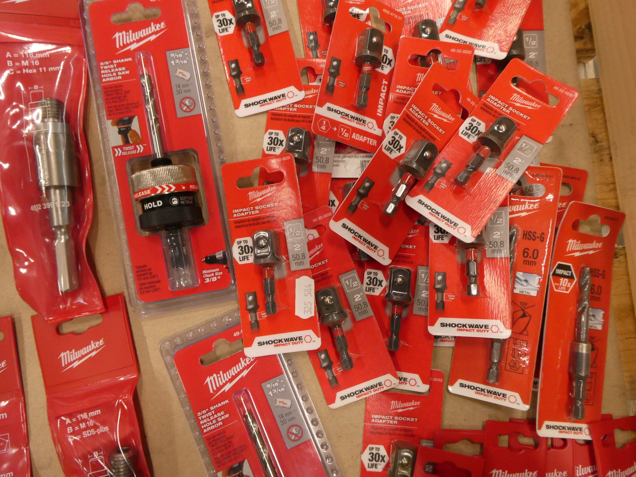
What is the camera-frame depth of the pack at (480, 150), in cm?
28.5
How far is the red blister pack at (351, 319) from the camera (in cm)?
29.5
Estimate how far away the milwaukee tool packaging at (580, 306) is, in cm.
29.4
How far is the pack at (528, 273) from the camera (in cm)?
28.7
